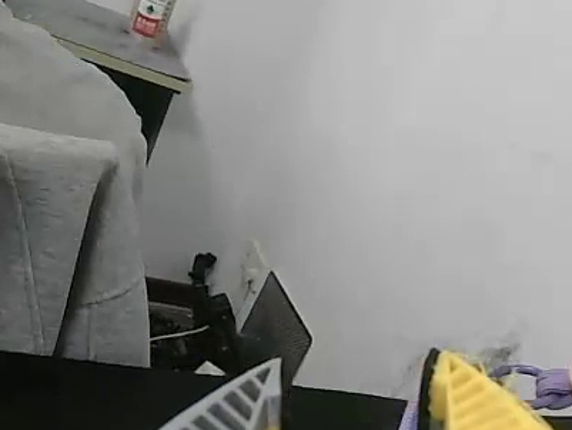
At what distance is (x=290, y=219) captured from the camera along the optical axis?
5.117 ft

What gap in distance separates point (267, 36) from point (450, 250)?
0.952 meters

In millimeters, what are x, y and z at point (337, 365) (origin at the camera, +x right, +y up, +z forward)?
(98, -285, 1231)

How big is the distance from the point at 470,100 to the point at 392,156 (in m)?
0.211

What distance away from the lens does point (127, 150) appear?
56.8 centimetres

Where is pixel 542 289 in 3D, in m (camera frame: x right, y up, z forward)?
(0.339, -0.098, 0.837)

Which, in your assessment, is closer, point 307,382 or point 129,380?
point 129,380

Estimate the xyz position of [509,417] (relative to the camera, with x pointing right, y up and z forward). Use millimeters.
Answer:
(36, -32, 102)

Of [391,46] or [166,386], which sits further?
[391,46]

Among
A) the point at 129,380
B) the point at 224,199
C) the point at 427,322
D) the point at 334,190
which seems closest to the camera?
the point at 129,380

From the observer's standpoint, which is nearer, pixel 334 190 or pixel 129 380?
pixel 129 380

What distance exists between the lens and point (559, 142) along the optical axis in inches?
34.28

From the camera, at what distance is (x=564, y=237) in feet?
2.706

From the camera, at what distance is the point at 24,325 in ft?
1.546

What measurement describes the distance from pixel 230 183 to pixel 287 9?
1.664 feet

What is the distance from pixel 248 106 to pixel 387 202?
28.02 inches

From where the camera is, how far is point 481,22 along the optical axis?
1090 mm

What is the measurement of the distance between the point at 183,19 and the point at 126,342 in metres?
1.379

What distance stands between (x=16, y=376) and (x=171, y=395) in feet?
0.343

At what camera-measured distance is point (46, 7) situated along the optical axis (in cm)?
161.0

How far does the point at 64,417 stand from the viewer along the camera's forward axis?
424mm

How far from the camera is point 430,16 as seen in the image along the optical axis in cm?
123.3

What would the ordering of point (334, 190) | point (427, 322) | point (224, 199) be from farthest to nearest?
point (224, 199), point (334, 190), point (427, 322)
